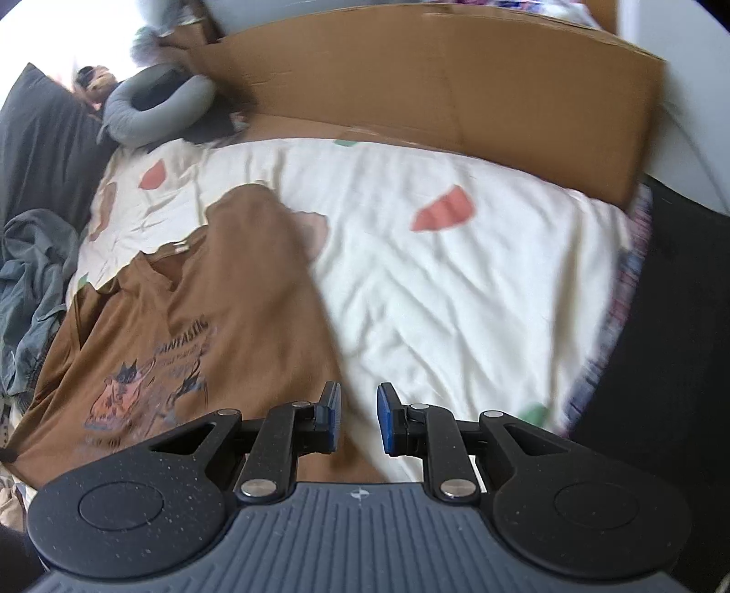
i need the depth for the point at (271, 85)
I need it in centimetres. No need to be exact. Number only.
58
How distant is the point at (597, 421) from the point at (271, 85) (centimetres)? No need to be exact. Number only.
76
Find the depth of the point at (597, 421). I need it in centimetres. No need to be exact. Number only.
18
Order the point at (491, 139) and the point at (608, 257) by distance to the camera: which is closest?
point at (608, 257)
